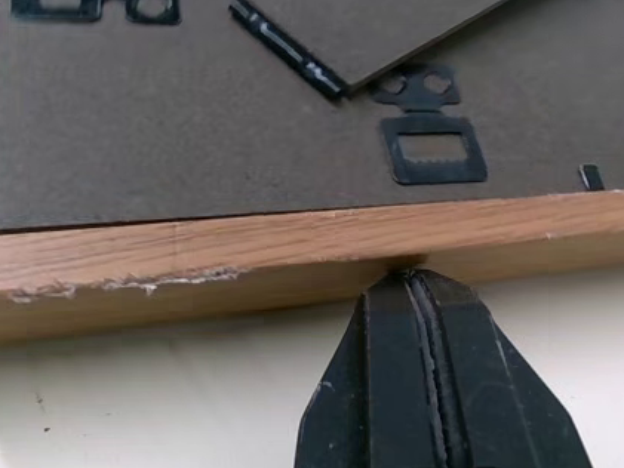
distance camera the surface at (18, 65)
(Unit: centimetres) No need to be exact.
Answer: Estimated at 10 centimetres.
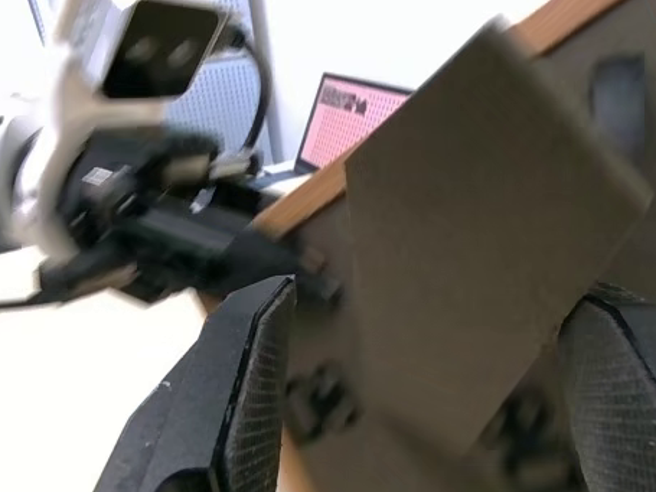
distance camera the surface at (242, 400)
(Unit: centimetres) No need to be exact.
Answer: Estimated at 7 centimetres.
